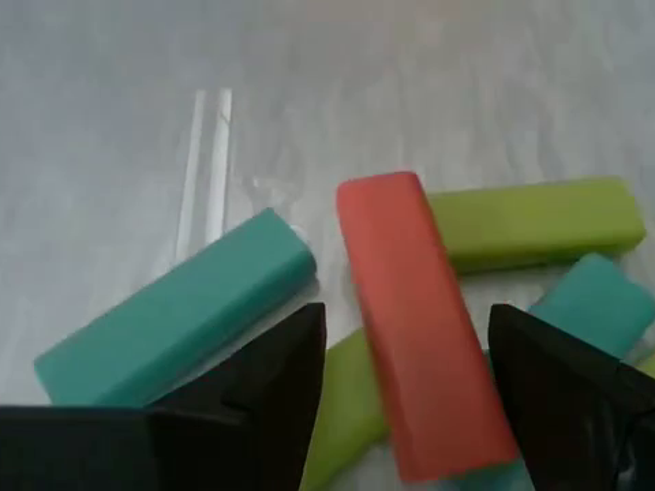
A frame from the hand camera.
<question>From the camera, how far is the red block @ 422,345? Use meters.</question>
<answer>That's 0.096 meters.</answer>
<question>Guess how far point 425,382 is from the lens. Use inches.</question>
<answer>Roughly 3.6 inches.</answer>
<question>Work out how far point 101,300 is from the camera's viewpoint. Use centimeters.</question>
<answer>Maybe 14.3 centimeters.</answer>
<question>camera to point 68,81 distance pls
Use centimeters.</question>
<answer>I'd say 20.1 centimeters.</answer>
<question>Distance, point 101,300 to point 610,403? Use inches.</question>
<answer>Close to 5.5 inches.</answer>
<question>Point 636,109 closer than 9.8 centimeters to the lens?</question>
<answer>No.</answer>
